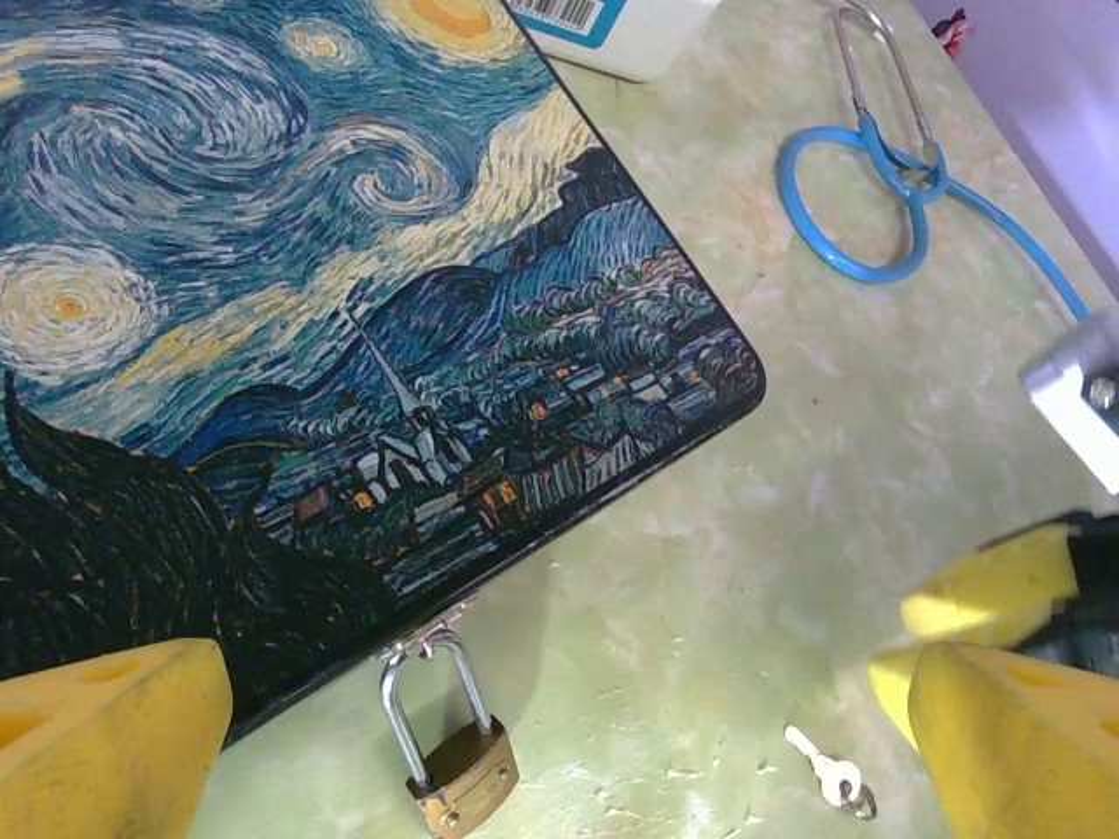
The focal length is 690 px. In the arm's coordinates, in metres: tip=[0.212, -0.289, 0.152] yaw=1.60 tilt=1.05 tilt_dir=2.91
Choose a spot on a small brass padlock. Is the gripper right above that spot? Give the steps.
Small brass padlock: at (458, 771)
Spot straight below the gripper: (383, 710)
Gap right in the image ≈ 0.018 m
Gap up in the image ≈ -0.016 m
Image right, in the arm's axes = (cos(yaw), sin(yaw)) = (cos(1.60), sin(1.60)) = (-0.029, 1.000)
Image up, in the arm's axes = (-sin(yaw), cos(yaw)) = (-1.000, -0.029)
Move = gap right * image right + gap up * image up = 0.018 * (-0.029, 1.000) + (-0.016) * (-1.000, -0.029) = (0.015, 0.018) m
New position = tip + move = (0.212, -0.289) + (0.015, 0.018) = (0.227, -0.271) m
Length of the move = sqrt(0.015^2 + 0.018^2) = 0.023 m
Lined up (within 0.02 m)? 0.023 >= 0.02, so no
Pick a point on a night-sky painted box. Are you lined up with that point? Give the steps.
Night-sky painted box: at (315, 298)
Spot straight below the gripper: (383, 710)
Gap right in the image ≈ -0.043 m
Gap up in the image ≈ 0.080 m
Image right, in the arm's axes = (cos(yaw), sin(yaw)) = (cos(1.60), sin(1.60)) = (-0.029, 1.000)
Image up, in the arm's axes = (-sin(yaw), cos(yaw)) = (-1.000, -0.029)
Move = gap right * image right + gap up * image up = -0.043 * (-0.029, 1.000) + 0.080 * (-1.000, -0.029) = (-0.079, -0.045) m
New position = tip + move = (0.212, -0.289) + (-0.079, -0.045) = (0.133, -0.334) m
Length of the move = sqrt((-0.079)^2 + (-0.045)^2) = 0.091 m
Lined up (within 0.02 m)? 0.091 >= 0.02, so no
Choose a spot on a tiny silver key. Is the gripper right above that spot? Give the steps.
Tiny silver key: at (822, 766)
Spot straight below the gripper: (383, 710)
Gap right in the image ≈ 0.165 m
Gap up in the image ≈ -0.012 m
Image right, in the arm's axes = (cos(yaw), sin(yaw)) = (cos(1.60), sin(1.60)) = (-0.029, 1.000)
Image up, in the arm's axes = (-sin(yaw), cos(yaw)) = (-1.000, -0.029)
Move = gap right * image right + gap up * image up = 0.165 * (-0.029, 1.000) + (-0.012) * (-1.000, -0.029) = (0.007, 0.165) m
New position = tip + move = (0.212, -0.289) + (0.007, 0.165) = (0.219, -0.124) m
Length of the move = sqrt(0.007^2 + 0.165^2) = 0.165 m
Lined up (within 0.02 m)? 0.165 >= 0.02, so no
